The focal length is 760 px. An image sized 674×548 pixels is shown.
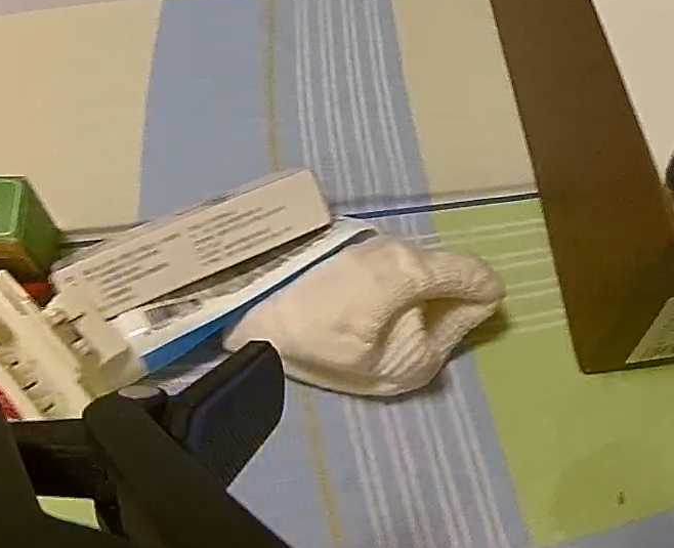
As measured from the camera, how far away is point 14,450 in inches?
3.41

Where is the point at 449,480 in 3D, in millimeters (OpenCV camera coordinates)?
(44, 87, 310)

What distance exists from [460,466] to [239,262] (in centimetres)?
12.9

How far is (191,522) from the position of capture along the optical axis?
7.6cm

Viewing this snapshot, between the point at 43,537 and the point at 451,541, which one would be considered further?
the point at 451,541

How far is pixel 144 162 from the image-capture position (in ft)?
1.277

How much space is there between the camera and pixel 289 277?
0.331 metres

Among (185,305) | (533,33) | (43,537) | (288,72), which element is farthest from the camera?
(288,72)

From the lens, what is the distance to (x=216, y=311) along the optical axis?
32.1 cm

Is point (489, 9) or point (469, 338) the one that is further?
point (489, 9)

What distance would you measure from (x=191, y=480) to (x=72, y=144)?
346 mm

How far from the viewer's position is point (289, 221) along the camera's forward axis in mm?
340

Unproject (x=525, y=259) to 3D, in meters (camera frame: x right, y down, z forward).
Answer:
(0.092, -0.007, 0.369)

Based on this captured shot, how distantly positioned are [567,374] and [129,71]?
29.0cm

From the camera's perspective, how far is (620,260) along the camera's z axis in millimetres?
281

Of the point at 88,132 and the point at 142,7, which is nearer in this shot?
the point at 88,132

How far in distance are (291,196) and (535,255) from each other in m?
0.124

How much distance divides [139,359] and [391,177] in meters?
0.160

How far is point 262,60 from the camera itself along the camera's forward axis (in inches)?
16.86

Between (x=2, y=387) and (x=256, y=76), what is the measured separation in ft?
0.742

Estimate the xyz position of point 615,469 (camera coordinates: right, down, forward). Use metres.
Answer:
(0.117, 0.088, 0.310)

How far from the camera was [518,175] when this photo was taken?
395 mm

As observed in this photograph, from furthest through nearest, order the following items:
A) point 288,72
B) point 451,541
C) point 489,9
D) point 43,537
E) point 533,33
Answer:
point 489,9, point 288,72, point 533,33, point 451,541, point 43,537
